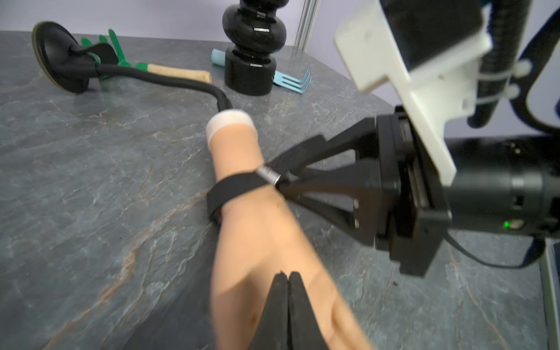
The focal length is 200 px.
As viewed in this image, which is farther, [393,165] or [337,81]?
[337,81]

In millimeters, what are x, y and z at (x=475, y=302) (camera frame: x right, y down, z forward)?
(186, 118, 189)

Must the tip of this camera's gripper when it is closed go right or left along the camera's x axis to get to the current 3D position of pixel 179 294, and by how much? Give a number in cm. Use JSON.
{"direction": "left", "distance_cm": 7.1}

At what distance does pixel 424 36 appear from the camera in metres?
0.081

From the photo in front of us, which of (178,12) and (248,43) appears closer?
(248,43)

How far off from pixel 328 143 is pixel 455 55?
0.246ft

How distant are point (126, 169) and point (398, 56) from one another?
0.230 metres

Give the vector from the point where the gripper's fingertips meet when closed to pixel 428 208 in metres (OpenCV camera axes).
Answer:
(0.072, -0.034, 0.003)

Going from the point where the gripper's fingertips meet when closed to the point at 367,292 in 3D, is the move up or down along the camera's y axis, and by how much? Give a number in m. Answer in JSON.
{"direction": "down", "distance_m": 0.046}

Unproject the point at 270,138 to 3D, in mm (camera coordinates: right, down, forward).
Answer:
(-18, -46, 284)

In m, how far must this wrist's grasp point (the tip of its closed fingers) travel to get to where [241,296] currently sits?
0.027

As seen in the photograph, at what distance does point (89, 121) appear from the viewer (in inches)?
8.60

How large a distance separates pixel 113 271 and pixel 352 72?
0.187 m

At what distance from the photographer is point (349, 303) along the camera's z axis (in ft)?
0.524

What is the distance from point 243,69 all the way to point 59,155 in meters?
0.250

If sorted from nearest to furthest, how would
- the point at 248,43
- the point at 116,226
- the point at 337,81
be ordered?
the point at 116,226
the point at 248,43
the point at 337,81

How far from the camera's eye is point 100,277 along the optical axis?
0.428ft

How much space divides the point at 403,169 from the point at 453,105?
0.037m

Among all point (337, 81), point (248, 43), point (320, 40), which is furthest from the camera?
point (320, 40)

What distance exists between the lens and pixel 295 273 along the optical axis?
8.9 cm

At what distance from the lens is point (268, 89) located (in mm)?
369

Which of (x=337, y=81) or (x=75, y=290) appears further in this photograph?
(x=337, y=81)

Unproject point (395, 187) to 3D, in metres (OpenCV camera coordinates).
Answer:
(0.059, 0.007, 0.103)

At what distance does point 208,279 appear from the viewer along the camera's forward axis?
5.72 inches

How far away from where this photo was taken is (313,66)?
576 mm

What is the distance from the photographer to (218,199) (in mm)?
144

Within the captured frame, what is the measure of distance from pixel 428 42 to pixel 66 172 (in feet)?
0.889
